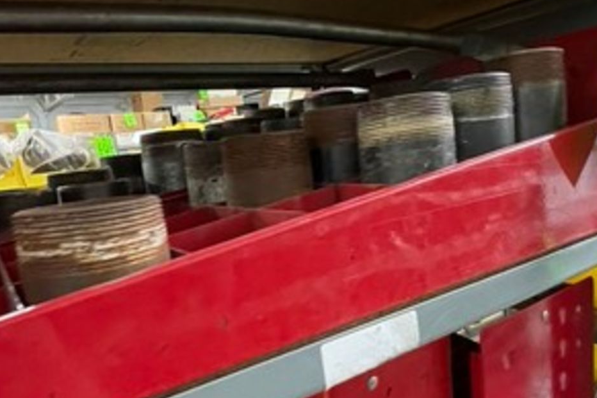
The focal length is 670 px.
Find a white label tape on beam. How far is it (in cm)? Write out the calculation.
Location: (369, 347)
Edge pixels: (324, 370), (418, 323)
Size in the image = √((418 - 324)² + (370 - 323)²) = 105 px
Real size ≈ 5.6 cm
Distance from the camera = focal length · real size / size in the image = 670 · 5.6 / 105 = 35.7 cm
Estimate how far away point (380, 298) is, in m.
0.37
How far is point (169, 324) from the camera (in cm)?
30.3
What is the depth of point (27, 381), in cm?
27.4
